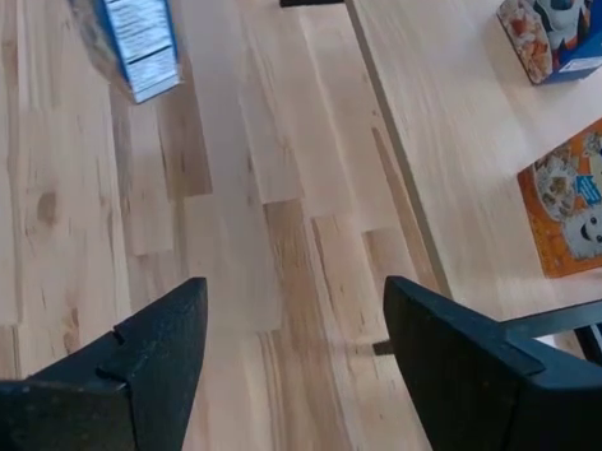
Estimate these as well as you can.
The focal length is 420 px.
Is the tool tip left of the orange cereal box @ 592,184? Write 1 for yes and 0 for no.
1

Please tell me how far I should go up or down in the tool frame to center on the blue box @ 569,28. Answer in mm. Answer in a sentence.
The up/down move of the end effector in its own frame that lines it up with the blue box @ 569,28 is 80 mm up.

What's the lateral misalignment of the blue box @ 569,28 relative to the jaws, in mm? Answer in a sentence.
Measured left/right from the fingertips, the blue box @ 569,28 sits 187 mm right.

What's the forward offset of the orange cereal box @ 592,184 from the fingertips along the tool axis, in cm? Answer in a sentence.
The fingertips would come level with the orange cereal box @ 592,184 after a forward move of 11 cm.

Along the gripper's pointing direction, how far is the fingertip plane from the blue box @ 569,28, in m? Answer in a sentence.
For the fingertips to be even with the blue box @ 569,28, the arm must advance 0.19 m.

